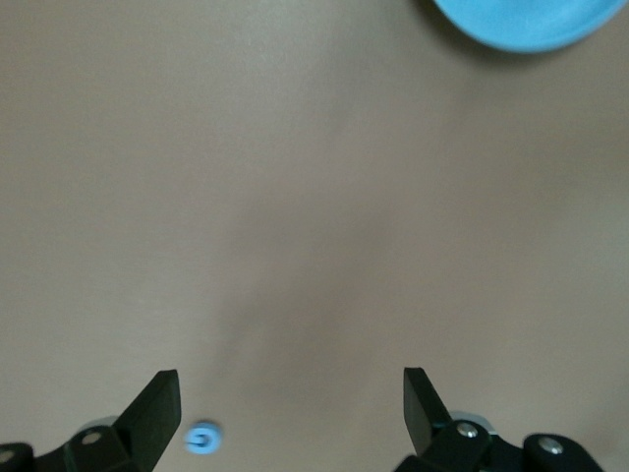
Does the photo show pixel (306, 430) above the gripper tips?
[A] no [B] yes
A
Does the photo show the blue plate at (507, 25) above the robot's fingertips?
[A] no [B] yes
B
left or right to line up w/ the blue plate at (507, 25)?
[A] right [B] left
A
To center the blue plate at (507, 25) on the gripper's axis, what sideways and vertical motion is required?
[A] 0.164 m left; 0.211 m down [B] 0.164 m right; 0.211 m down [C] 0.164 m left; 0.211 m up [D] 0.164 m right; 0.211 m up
D
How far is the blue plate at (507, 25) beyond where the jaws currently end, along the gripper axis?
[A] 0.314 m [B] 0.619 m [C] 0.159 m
C
